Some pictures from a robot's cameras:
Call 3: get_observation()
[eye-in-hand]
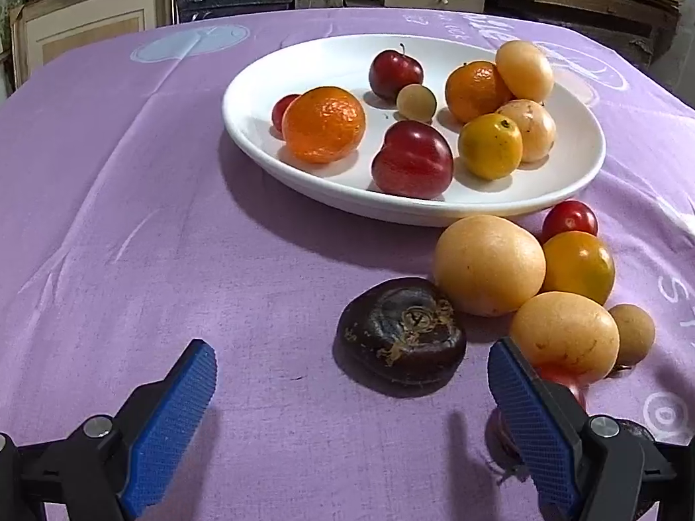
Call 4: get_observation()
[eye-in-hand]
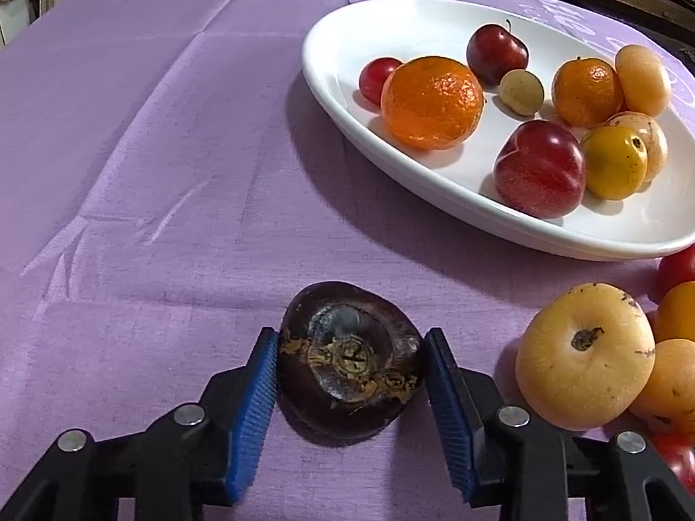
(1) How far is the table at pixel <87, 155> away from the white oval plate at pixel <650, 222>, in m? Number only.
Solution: 0.301
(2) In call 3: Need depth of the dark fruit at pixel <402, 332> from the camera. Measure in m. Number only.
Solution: 0.142
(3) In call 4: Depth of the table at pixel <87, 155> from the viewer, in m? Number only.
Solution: 0.183
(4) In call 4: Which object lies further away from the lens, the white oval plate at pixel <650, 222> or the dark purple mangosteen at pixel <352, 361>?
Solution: white oval plate
